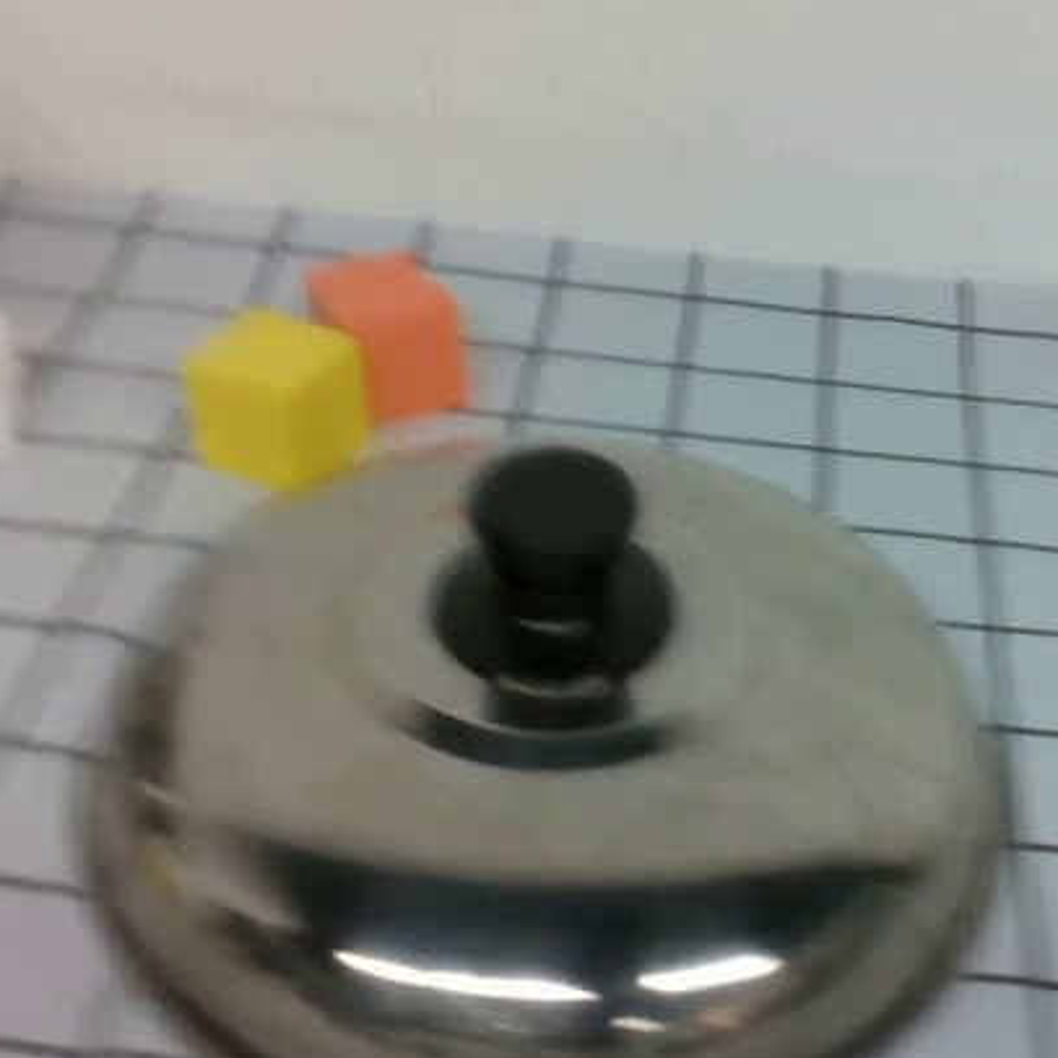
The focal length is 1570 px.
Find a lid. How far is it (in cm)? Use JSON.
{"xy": [544, 804], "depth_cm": 32.0}
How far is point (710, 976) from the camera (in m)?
0.309
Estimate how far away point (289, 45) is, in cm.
54.1
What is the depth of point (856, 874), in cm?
33.1
